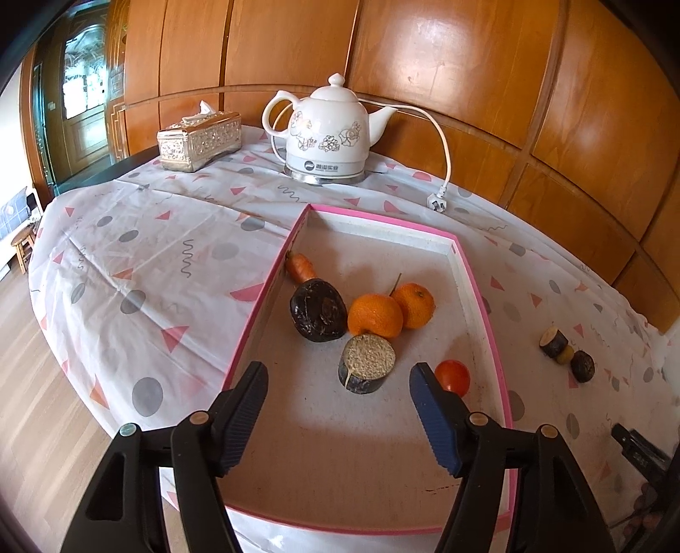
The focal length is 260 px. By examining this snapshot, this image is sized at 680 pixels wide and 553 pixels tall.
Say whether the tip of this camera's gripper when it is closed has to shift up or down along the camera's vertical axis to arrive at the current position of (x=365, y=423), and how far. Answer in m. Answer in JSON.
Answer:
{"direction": "down", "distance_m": 0.050}

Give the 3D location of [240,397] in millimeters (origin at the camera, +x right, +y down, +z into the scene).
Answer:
(-35, 37, 84)

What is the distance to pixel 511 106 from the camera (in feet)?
0.993

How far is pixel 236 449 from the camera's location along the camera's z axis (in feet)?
0.232

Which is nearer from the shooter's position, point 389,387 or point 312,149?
point 389,387

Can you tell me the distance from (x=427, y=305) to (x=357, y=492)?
14.5cm

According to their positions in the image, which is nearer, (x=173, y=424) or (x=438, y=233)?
(x=173, y=424)

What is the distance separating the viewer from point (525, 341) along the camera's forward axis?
235 mm

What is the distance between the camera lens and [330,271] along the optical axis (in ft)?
0.835

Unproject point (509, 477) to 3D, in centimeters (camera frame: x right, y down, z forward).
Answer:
(11.1, 11.7, 10.9)

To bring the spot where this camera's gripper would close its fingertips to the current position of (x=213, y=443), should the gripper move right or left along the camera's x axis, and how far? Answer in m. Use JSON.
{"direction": "left", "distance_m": 0.037}

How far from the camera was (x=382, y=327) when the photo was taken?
0.177 metres

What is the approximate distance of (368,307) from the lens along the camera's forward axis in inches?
7.14

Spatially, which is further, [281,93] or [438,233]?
[281,93]

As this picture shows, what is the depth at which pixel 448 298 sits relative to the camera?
25.2cm

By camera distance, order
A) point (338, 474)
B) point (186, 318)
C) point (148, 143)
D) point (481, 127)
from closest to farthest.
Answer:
point (338, 474)
point (186, 318)
point (481, 127)
point (148, 143)

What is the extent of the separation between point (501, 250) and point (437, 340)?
23.3 centimetres

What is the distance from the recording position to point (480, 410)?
0.169m

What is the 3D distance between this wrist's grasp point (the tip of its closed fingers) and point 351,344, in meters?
0.040

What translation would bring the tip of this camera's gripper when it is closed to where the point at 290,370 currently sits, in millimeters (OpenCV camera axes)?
(-33, 18, 47)

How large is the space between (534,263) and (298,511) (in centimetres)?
45.1

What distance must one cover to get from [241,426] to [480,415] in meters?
0.082

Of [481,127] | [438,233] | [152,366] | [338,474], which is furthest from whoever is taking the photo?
[481,127]

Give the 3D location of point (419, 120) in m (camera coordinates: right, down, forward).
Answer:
(0.160, -0.341, 0.407)

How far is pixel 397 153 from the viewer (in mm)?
472

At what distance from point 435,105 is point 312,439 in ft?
1.789

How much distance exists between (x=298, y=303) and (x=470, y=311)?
16.3 centimetres
